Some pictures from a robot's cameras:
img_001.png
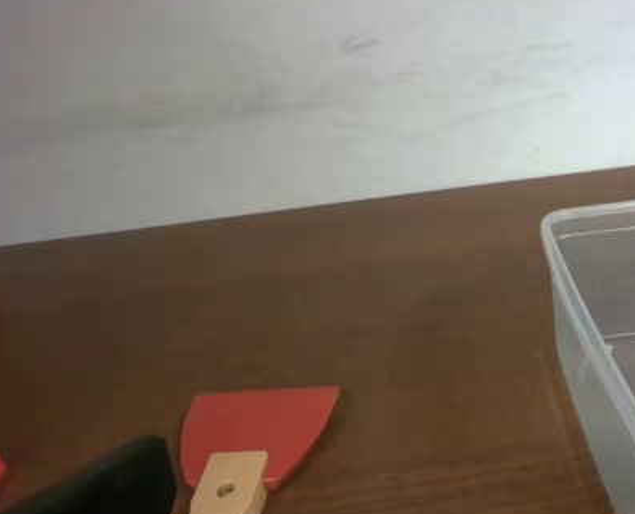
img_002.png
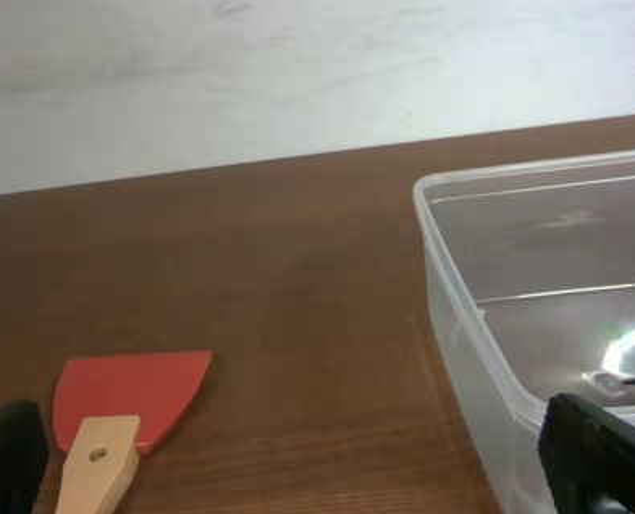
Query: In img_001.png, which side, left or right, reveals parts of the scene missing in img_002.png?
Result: Left
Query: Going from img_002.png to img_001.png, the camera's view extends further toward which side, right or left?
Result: Left
